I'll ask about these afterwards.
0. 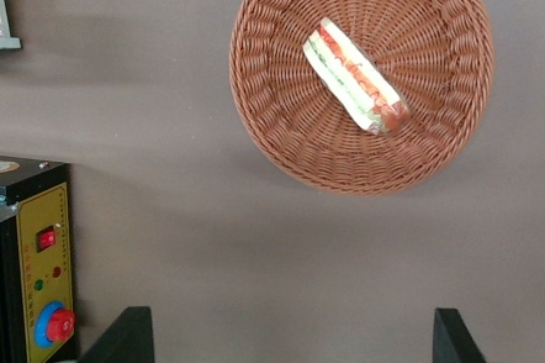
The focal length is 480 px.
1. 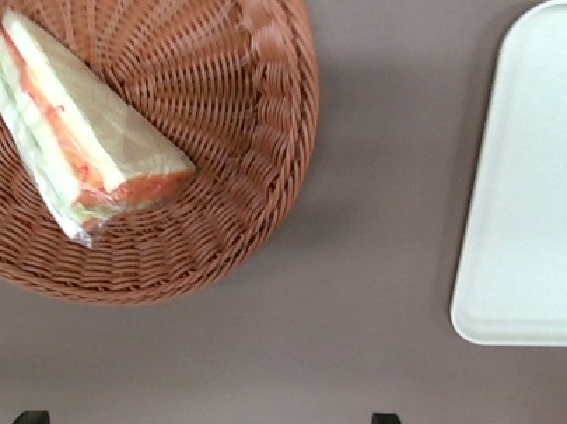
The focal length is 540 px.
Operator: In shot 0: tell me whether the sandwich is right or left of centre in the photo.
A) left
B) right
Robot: B)
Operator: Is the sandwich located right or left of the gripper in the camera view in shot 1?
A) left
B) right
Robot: A)
